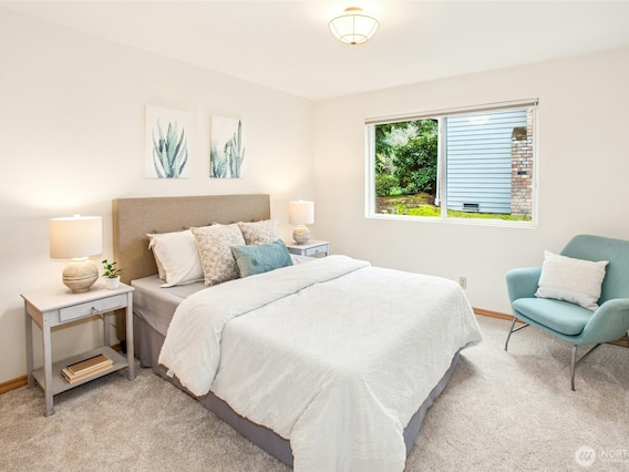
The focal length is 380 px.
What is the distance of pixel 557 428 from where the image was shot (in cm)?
211

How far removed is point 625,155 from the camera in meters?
3.10

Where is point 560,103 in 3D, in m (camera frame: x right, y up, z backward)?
(2.19, 1.18, -3.33)

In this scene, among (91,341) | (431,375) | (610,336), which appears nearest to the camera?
(431,375)

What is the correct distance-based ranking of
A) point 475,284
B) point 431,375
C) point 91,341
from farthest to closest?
point 475,284 > point 91,341 > point 431,375

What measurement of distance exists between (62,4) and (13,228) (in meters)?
1.47

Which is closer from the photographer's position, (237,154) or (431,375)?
(431,375)

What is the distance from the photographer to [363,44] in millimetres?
3051

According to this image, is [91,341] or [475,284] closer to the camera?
[91,341]

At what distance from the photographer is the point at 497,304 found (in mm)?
3841

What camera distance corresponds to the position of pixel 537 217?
3.56 metres

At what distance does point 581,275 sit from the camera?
2.87 metres

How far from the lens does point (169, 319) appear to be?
8.42 ft

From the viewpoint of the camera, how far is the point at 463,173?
4096 mm

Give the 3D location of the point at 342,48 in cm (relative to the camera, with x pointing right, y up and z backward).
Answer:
(23, 154, -311)

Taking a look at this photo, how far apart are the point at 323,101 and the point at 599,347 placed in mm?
3908

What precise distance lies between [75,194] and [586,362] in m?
4.03

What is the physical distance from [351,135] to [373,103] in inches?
18.2

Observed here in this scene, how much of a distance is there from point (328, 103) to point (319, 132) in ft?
1.23

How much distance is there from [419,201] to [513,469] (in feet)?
9.95

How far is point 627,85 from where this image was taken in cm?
304

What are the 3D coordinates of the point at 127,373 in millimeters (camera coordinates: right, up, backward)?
(-1353, -1000, -2787)

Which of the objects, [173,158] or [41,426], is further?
[173,158]
